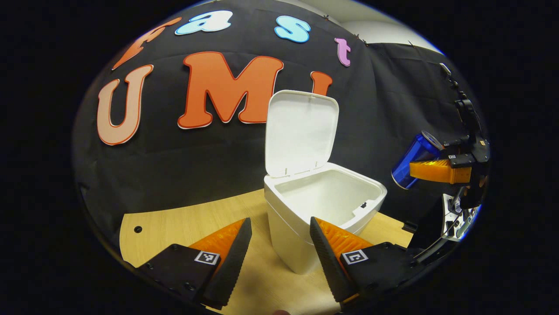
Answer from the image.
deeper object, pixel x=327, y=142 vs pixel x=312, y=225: pixel x=327, y=142
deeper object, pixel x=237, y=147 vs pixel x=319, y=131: pixel x=237, y=147
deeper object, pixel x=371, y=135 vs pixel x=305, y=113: pixel x=371, y=135
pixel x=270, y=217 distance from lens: 0.270 metres
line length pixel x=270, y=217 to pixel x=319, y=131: 0.242 metres
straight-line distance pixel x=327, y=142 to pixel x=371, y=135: 0.637 metres
